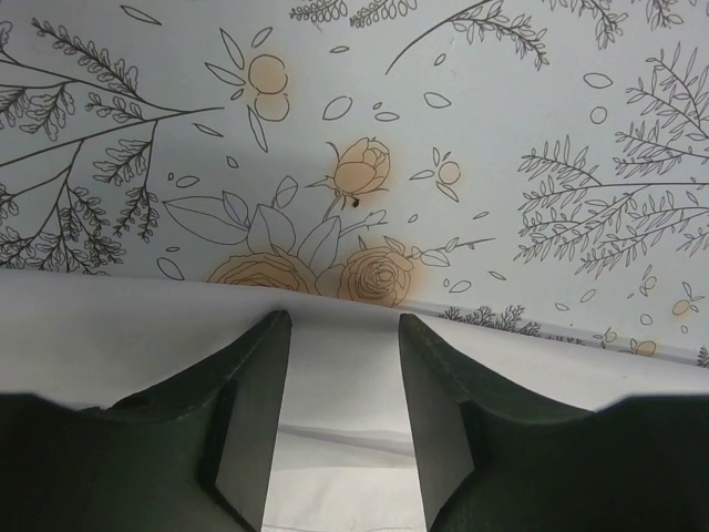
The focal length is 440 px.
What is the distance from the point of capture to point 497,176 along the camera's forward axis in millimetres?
146

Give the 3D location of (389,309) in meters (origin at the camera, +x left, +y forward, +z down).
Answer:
(-0.016, 0.158, 0.014)

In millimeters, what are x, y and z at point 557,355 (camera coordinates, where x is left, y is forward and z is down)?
(-90, 183, 36)

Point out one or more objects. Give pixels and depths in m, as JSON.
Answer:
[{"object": "flat white shirt", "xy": [134, 334], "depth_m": 0.141}]

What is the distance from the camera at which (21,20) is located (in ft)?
0.335

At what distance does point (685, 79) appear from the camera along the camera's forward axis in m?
0.146

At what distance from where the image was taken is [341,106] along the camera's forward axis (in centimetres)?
12.6

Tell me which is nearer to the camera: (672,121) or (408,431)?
(672,121)

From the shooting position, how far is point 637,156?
0.155 metres

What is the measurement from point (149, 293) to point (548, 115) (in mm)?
141

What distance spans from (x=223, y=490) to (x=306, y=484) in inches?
4.90

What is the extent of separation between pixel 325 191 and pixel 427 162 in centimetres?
3.4

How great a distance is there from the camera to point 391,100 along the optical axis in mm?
128

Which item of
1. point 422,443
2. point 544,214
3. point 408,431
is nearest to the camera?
point 422,443

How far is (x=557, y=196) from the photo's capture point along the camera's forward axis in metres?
0.155

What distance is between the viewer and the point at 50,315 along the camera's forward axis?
132 mm

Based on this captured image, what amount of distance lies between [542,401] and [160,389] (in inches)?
2.71

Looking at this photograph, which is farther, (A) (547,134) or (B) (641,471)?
(A) (547,134)
